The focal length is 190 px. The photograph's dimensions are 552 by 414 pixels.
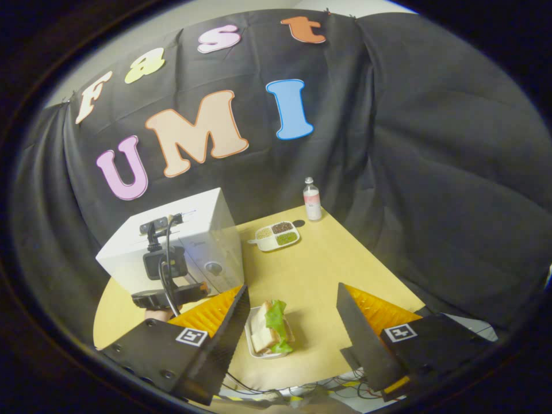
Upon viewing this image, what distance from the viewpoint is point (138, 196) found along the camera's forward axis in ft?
2.21

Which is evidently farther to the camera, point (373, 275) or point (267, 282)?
point (267, 282)

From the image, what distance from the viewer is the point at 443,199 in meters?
0.50

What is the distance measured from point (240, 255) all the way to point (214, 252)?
0.660 feet

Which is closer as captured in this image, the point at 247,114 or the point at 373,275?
the point at 373,275

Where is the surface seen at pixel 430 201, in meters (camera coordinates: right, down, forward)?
(0.638, -0.033, 0.569)

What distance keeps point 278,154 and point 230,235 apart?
1.349 feet

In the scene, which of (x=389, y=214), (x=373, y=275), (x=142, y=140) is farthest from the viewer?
(x=389, y=214)

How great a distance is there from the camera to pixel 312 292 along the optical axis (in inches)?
17.05

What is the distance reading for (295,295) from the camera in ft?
1.43

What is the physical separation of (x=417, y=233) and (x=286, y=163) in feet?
2.39

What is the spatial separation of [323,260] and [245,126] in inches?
23.91

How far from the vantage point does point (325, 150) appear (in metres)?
0.75

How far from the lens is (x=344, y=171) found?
2.757 feet

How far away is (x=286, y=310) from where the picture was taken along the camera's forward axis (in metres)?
0.40

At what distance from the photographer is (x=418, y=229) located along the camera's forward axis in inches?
27.02

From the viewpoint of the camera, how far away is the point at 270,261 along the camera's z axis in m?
0.58

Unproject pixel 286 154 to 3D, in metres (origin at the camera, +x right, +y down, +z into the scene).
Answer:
(0.039, -0.245, 0.743)

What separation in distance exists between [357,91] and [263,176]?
2.049ft

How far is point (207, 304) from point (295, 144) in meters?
0.73

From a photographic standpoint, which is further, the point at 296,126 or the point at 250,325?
the point at 296,126

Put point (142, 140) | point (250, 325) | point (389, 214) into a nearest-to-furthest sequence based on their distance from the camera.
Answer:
point (250, 325), point (142, 140), point (389, 214)

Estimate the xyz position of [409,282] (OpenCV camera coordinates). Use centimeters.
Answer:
(79.1, 50.8, 80.7)
